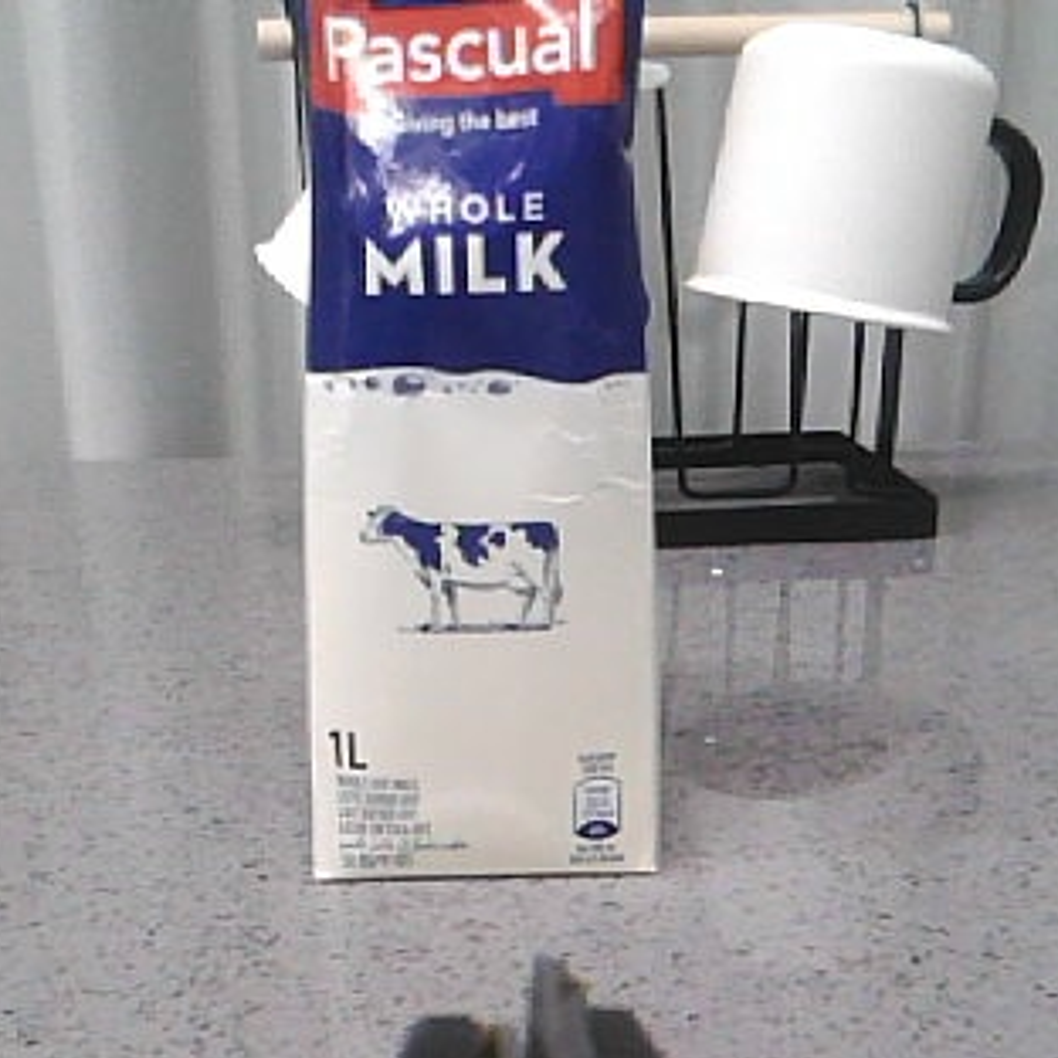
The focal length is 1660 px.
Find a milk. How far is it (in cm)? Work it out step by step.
Location: (473, 442)
Opposite edges: (304, 442), (649, 433)
Size in pixels = √((649 - 304)² + (442 - 433)²) = 345 px
Actual size ≈ 6.6 cm
Distance = focal length × actual size / size in pixels = 1660 × 6.6 / 345 = 31.8 cm
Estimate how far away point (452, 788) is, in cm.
34.7
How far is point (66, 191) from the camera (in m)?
0.724
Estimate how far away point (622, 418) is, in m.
0.315
